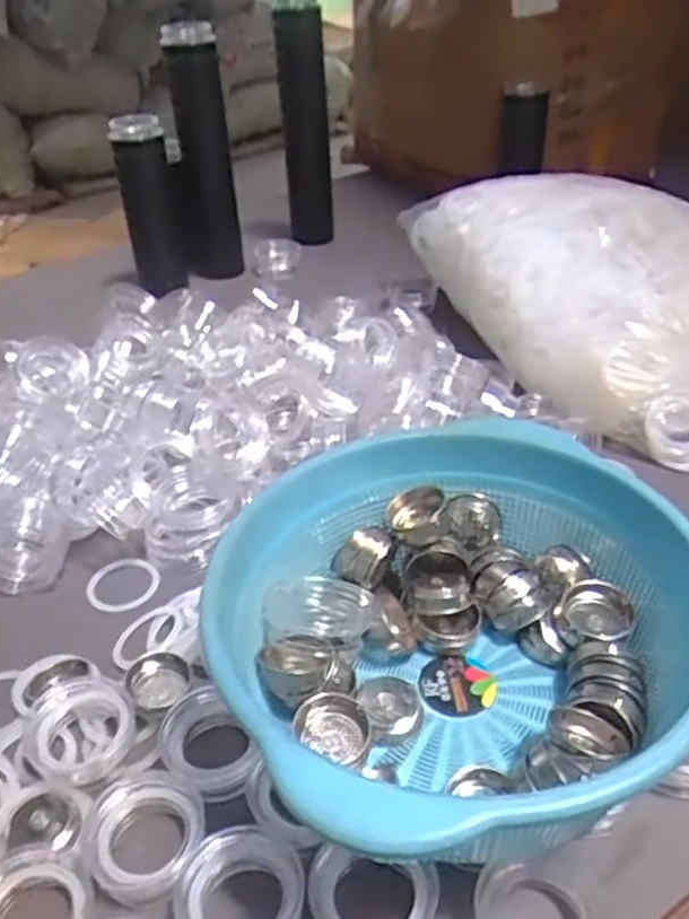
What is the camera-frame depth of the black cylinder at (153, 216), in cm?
108.0
